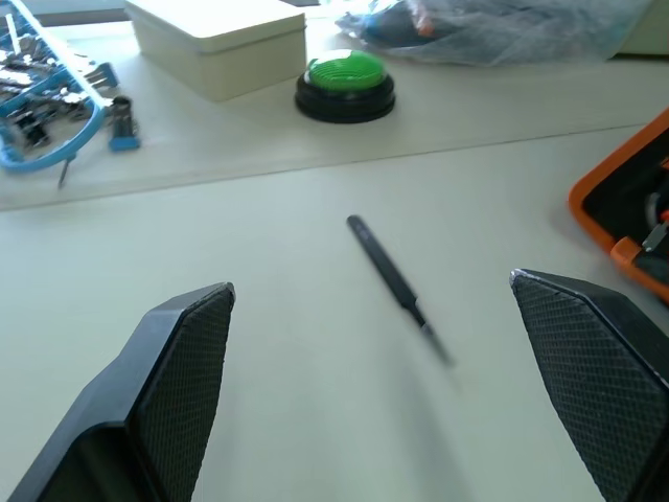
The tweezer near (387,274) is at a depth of 0.211 metres.
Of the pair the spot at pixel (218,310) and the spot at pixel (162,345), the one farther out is the spot at pixel (218,310).
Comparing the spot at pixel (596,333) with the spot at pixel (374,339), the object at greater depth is the spot at pixel (374,339).
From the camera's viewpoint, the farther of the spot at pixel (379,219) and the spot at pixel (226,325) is the spot at pixel (379,219).
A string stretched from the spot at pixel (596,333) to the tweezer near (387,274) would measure 0.143 metres.
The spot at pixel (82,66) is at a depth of 0.375 metres.
